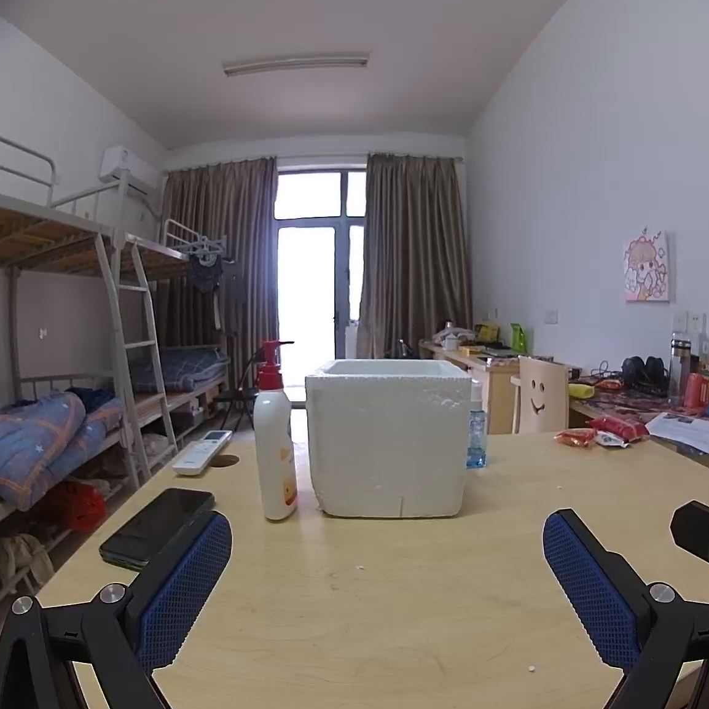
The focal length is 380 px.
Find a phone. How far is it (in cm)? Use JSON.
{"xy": [129, 549], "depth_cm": 29.3}
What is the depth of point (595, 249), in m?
1.639
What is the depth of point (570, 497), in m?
0.453
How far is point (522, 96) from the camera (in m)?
2.034
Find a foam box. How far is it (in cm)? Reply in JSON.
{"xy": [388, 424], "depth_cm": 39.0}
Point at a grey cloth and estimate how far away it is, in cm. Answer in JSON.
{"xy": [415, 247], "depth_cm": 361.8}
